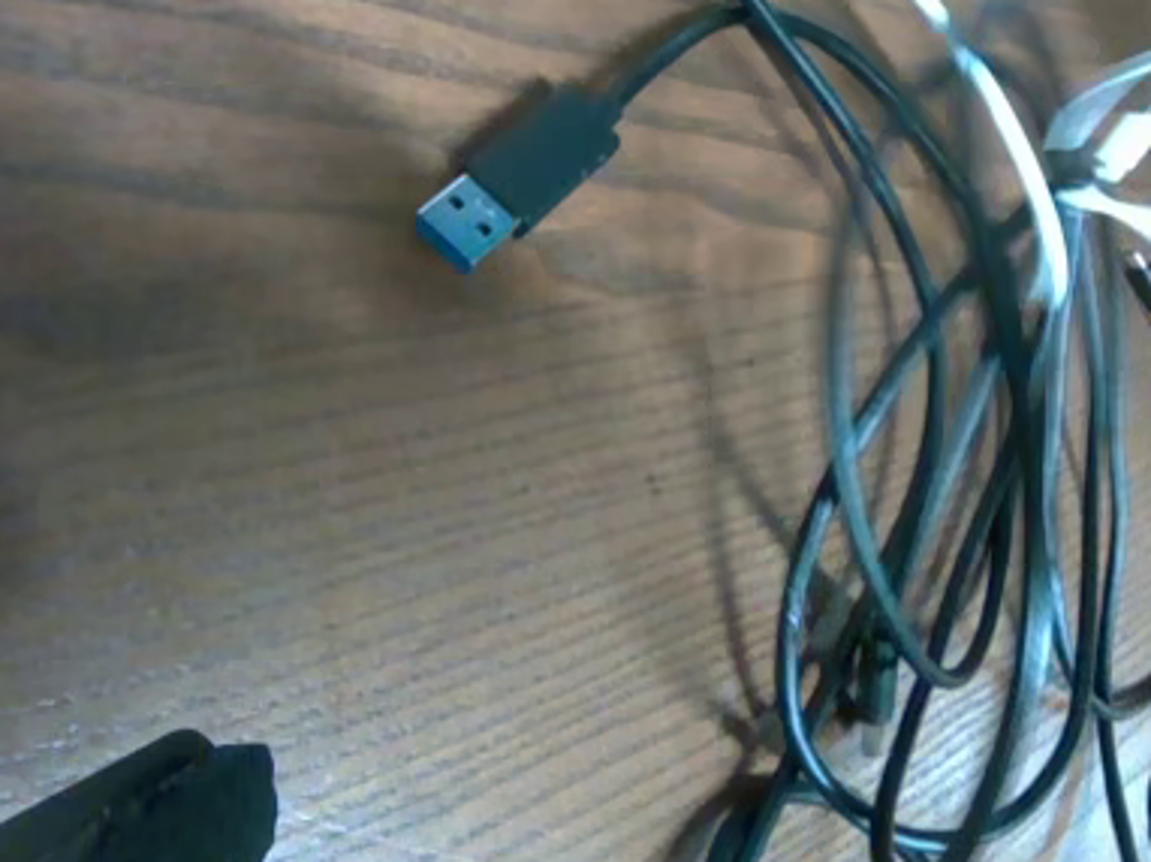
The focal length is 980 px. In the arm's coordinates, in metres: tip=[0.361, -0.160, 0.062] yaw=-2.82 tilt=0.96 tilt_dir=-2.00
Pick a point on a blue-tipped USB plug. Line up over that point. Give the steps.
Blue-tipped USB plug: pixel (555, 146)
Spot straight below the gripper: (371, 719)
Error right in the picture ~ 0.024 m
Error up in the picture ~ 0.097 m
Picture right, in the arm's axes = (cos(yaw), sin(yaw)) = (cos(-2.82), sin(-2.82)) = (-0.949, -0.316)
Picture up, in the arm's axes = (-sin(yaw), cos(yaw)) = (0.316, -0.949)
Move = error right * picture right + error up * picture up = 0.024 * (-0.949, -0.316) + 0.097 * (0.316, -0.949) = (0.008, -0.100) m
New position = tip + move = (0.361, -0.160) + (0.008, -0.100) = (0.369, -0.260) m
Distance to move = sqrt(0.008**2 + (-0.100)**2) = 0.100 m
Already lined up (within 0.02 m)? 0.100 >= 0.02, so no
